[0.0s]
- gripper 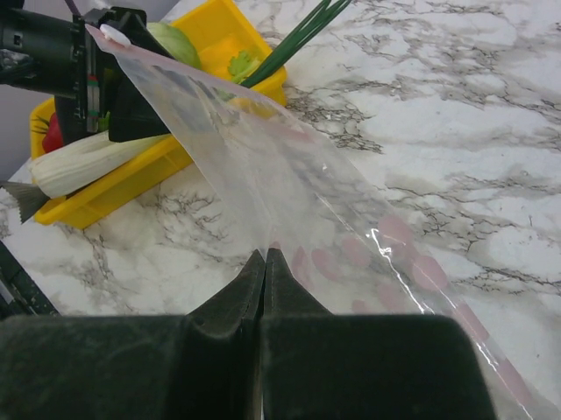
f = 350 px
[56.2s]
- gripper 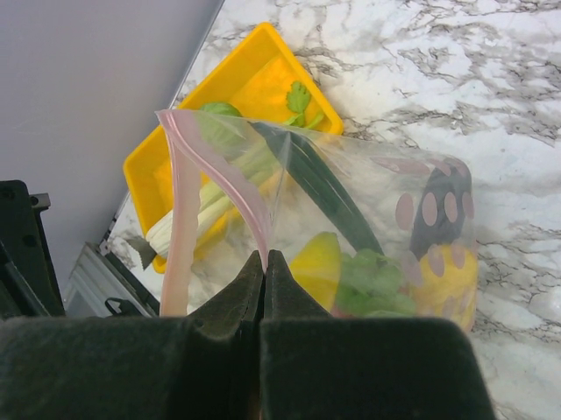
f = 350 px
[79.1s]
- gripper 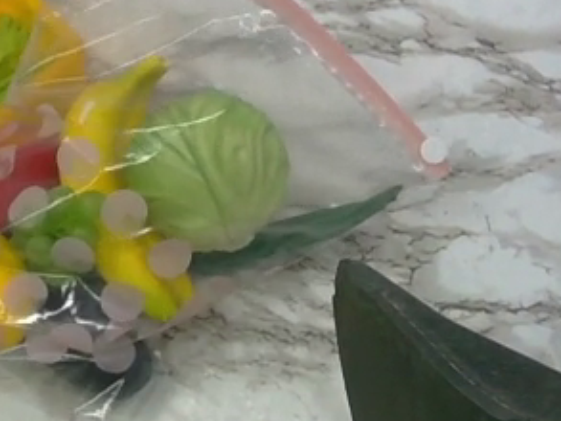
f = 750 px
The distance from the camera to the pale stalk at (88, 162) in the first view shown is 16 inches.
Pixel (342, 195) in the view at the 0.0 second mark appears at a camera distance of 15 inches.
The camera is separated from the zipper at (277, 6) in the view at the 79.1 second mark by 16 inches.
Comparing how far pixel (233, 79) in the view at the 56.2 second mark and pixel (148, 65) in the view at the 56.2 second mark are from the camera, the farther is pixel (148, 65) in the view at the 56.2 second mark.
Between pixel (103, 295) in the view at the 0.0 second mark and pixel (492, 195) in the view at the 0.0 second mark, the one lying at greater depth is pixel (103, 295) in the view at the 0.0 second mark.
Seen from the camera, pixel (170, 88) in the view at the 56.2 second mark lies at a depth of 29 inches.
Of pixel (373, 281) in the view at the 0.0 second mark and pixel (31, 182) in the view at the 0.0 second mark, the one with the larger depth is pixel (31, 182) in the view at the 0.0 second mark.
